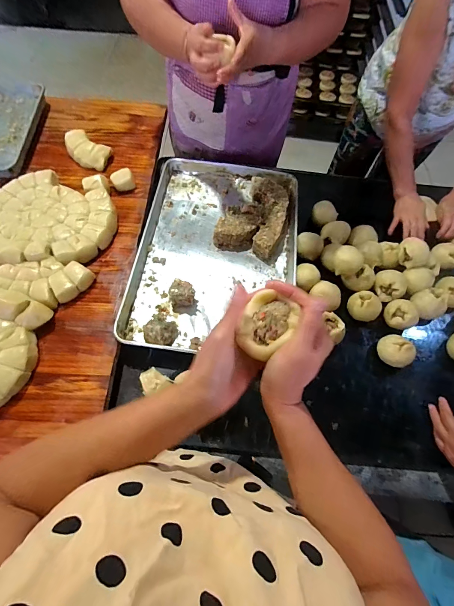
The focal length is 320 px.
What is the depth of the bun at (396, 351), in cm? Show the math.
Endpoints: (376, 350), (416, 350)
Actual span ≈ 9.2 cm
Apparent span = 416 - 376 = 40 px
Distance = focal length × actual span / apparent span = 320 × 9.2 / 40 = 73.6 cm
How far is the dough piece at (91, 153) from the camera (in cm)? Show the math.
Endpoints: (64, 137), (107, 164)
Actual span ≈ 15.4 cm
Apparent span = √((107 - 64)² + (164 - 137)²) = 51 px
Distance = focal length × actual span / apparent span = 320 × 15.4 / 51 = 96.6 cm
